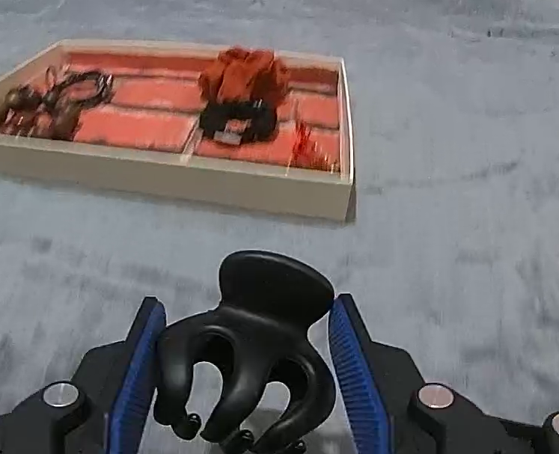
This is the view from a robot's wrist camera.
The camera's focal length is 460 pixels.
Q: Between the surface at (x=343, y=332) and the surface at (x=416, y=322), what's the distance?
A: roughly 5.4 inches
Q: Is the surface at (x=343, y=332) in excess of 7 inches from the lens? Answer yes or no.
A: no
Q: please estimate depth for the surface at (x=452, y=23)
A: roughly 30.3 inches
